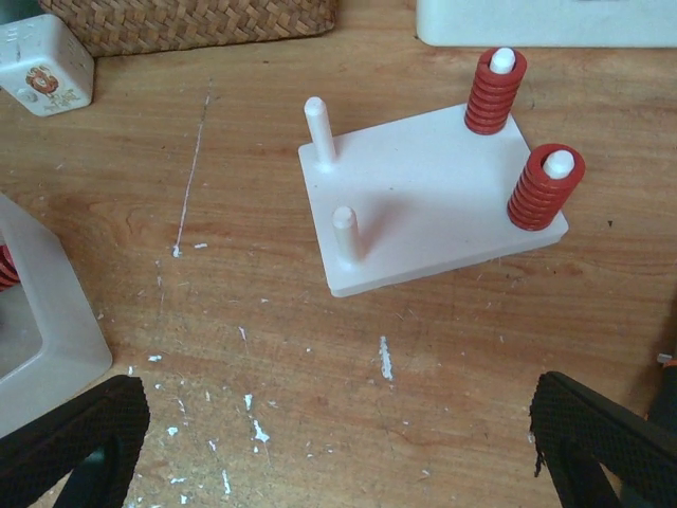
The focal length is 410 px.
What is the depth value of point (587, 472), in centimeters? 8.0 cm
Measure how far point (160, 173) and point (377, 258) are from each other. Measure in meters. 0.199 m
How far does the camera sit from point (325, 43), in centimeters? 37.4 cm
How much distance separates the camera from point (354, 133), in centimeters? 31.2 cm
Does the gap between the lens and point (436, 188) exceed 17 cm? Yes
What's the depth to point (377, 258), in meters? 0.271 m
